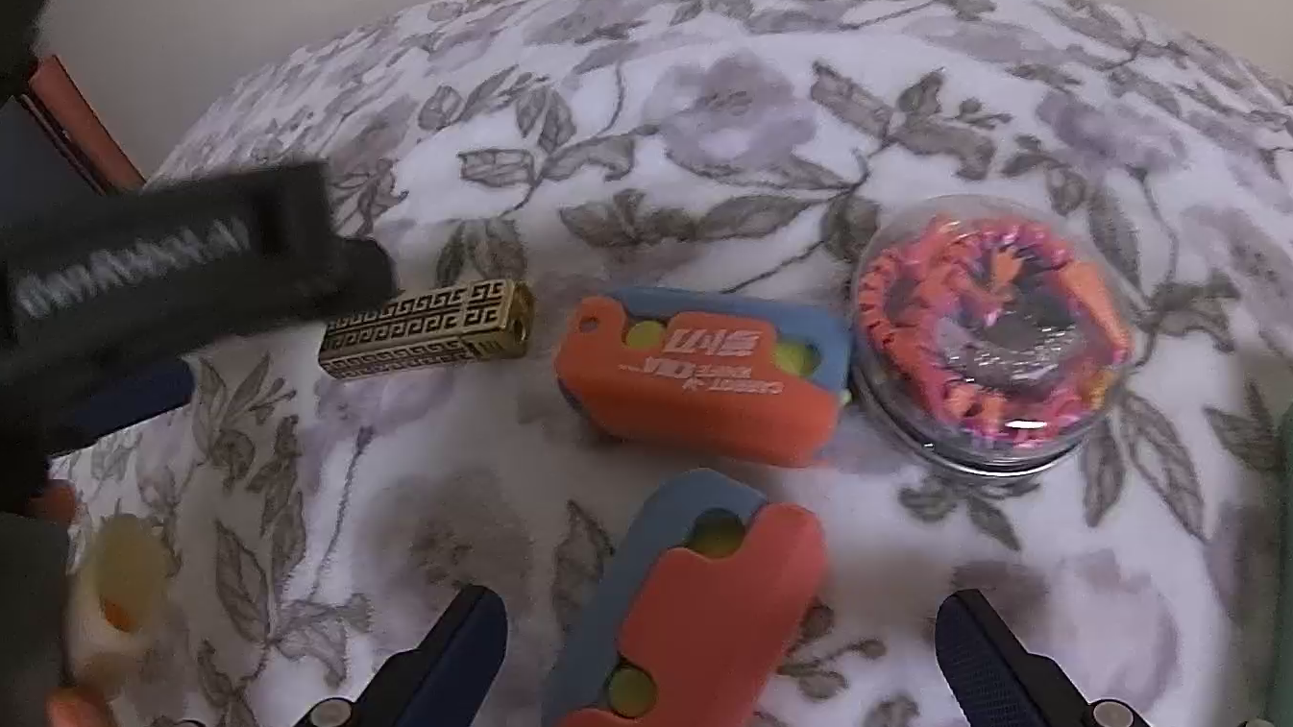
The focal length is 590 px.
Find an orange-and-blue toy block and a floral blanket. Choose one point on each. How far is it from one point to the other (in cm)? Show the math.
Orange-and-blue toy block: pixel (707, 380), depth: about 13.3 cm
Floral blanket: pixel (707, 64), depth: about 21.9 cm
Gap in the image plane: about 14.4 cm
Depth gap = 21.9 - 13.3 = 8.6 cm
Total distance = sqrt(gap in the image plane^2 + depth gap^2) = sqrt(14.4^2 + 8.6^2) = 16.8 cm
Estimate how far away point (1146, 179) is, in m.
0.164
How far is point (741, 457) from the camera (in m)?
0.138
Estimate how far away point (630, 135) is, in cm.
20.6
